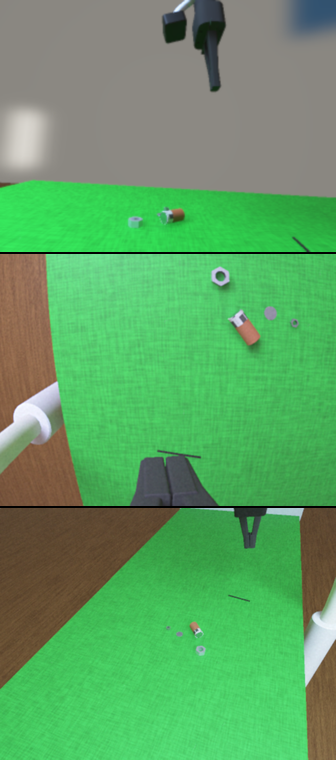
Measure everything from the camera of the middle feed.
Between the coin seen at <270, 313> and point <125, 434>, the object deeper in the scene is point <125, 434>.
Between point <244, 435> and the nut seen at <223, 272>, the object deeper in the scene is point <244, 435>.
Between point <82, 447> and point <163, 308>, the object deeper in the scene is point <82, 447>.
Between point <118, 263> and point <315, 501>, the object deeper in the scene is point <315, 501>.
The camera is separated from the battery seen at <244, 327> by 0.337m.
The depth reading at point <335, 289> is 0.333m.
